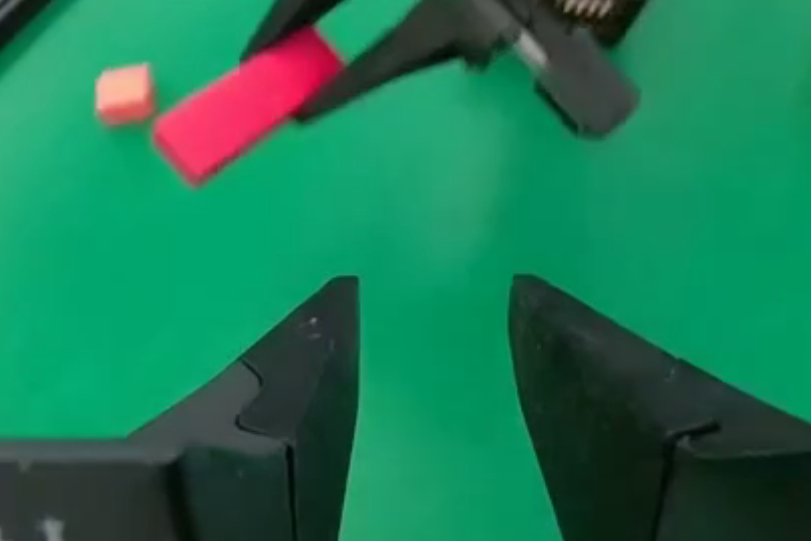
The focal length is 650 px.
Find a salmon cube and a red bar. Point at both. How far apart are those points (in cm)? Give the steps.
Salmon cube: pixel (125, 91), depth ≈ 39.8 cm
Red bar: pixel (244, 101), depth ≈ 23.0 cm
Difference across the image ≈ 11.1 cm
Depth difference = 39.8 - 23.0 = 16.8 cm
Total distance = √(difference across the image² + depth difference²) = √(11.1² + 16.8²) = 20.1 cm
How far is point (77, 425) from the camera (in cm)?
29.0
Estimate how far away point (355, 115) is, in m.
0.399
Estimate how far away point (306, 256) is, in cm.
34.0
